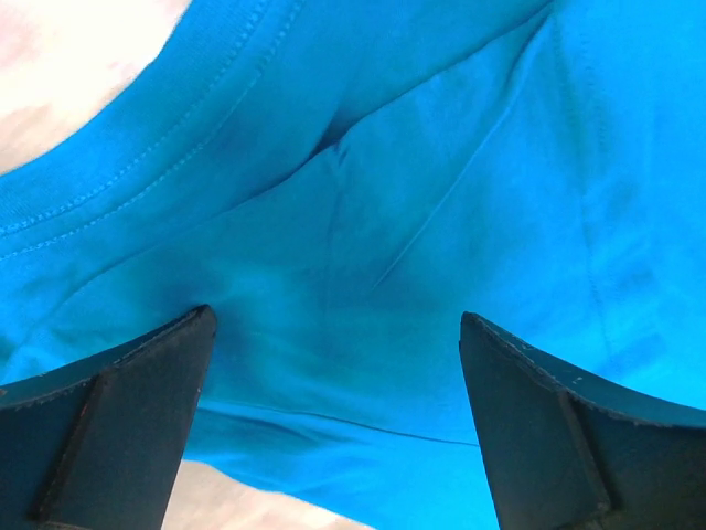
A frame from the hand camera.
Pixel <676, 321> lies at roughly 18.6 centimeters from the camera.
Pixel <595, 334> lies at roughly 18.4 centimeters from the camera.
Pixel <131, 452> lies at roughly 9.6 centimeters from the camera.
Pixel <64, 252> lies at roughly 13.0 centimeters from the camera.
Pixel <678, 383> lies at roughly 21.0 centimeters from the camera.
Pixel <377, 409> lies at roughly 18.4 centimeters from the camera.
